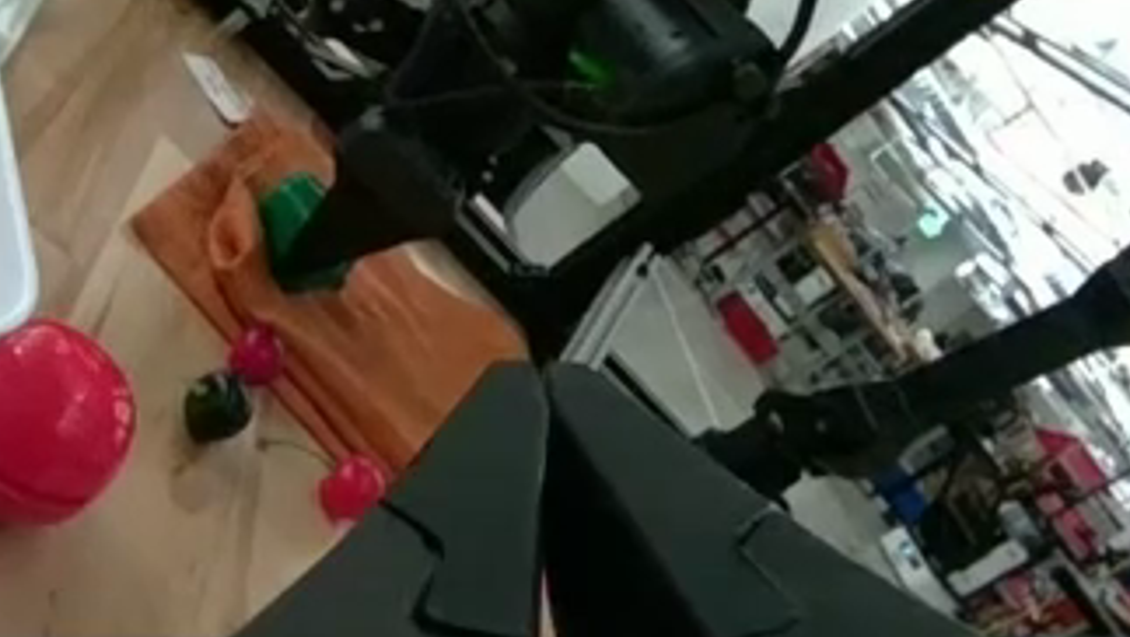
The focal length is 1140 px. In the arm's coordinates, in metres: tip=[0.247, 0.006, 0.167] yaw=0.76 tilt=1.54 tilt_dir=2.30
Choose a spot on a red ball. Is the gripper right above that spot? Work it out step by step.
Red ball: at (33, 407)
Going straight down, the gripper lands: below the picture
Gap right in the picture: about -0.005 m
Gap up in the picture: about 0.158 m
Picture right, in the arm's axes = (cos(yaw), sin(yaw)) = (cos(0.76), sin(0.76)) = (0.725, 0.689)
Picture up, in the arm's axes = (-sin(yaw), cos(yaw)) = (-0.689, 0.725)
Move = gap right * picture right + gap up * picture up = -0.005 * (0.725, 0.689) + 0.158 * (-0.689, 0.725) = (-0.112, 0.111) m
Goal = tip + move = (0.247, 0.006) + (-0.112, 0.111) = (0.135, 0.117) m
Distance to move = sqrt((-0.112)^2 + 0.111^2) = 0.158 m
Lined up (within 0.02 m)? 0.158 >= 0.02, so no
